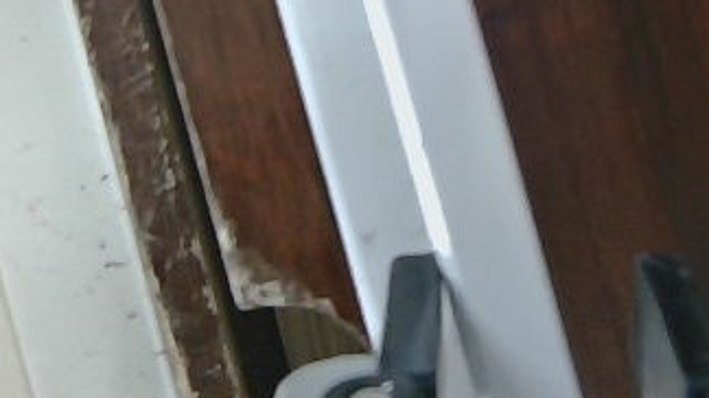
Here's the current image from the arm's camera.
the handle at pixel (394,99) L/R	Left
